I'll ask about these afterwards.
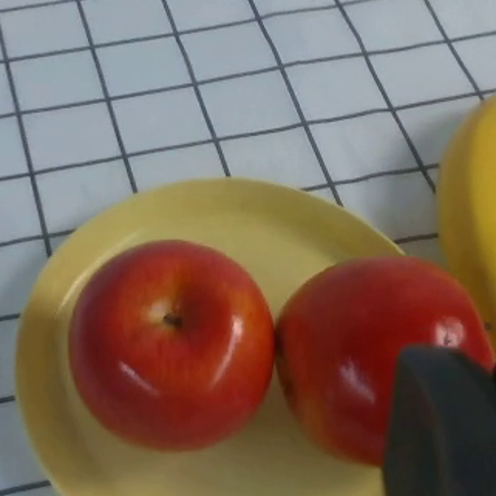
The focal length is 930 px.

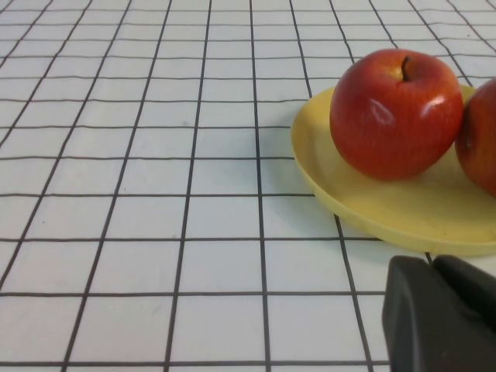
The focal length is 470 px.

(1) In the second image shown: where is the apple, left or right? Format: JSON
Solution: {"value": "right"}
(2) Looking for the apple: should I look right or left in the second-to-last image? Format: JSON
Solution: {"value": "left"}
